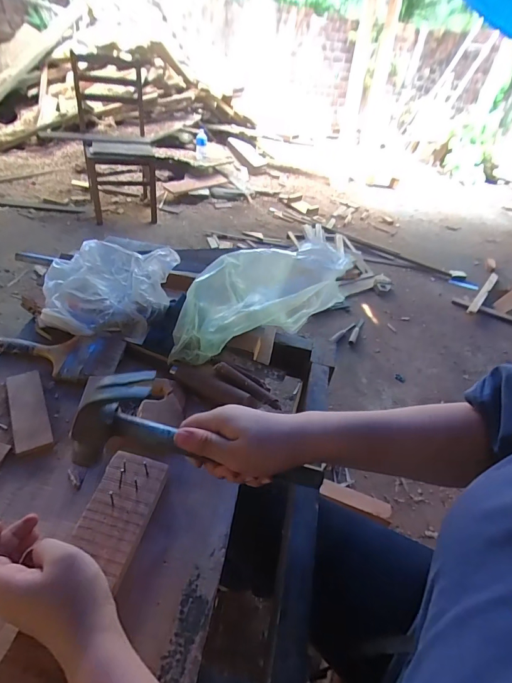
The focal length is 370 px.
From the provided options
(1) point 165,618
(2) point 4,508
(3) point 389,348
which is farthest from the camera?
(3) point 389,348

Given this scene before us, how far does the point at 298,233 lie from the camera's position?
276.5 cm

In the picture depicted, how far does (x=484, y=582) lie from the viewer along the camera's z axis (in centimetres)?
20.5

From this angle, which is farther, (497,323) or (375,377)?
(497,323)

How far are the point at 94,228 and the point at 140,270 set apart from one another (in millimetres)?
2300

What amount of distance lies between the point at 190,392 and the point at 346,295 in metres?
1.893

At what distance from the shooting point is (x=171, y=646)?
345 mm

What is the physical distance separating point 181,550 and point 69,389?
0.289m

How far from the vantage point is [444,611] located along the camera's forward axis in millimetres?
217

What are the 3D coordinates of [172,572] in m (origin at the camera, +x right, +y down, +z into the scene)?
(-0.088, 0.242, 0.390)

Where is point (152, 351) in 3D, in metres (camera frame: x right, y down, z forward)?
(-0.170, 0.017, 0.611)

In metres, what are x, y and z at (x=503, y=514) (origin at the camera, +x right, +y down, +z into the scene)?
(0.146, 0.102, 0.220)

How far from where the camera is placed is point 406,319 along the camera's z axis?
2204 mm

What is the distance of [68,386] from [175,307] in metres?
0.203

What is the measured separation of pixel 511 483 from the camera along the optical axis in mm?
241

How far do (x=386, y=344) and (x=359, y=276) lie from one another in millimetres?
677

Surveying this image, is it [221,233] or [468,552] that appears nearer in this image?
[468,552]

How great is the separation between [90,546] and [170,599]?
98 millimetres

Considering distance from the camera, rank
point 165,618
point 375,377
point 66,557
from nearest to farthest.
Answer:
point 66,557, point 165,618, point 375,377

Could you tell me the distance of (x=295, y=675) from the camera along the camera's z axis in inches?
13.70

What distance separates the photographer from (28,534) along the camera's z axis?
346 mm

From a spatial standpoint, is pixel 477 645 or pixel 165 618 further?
pixel 165 618

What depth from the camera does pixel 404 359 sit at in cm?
185.9
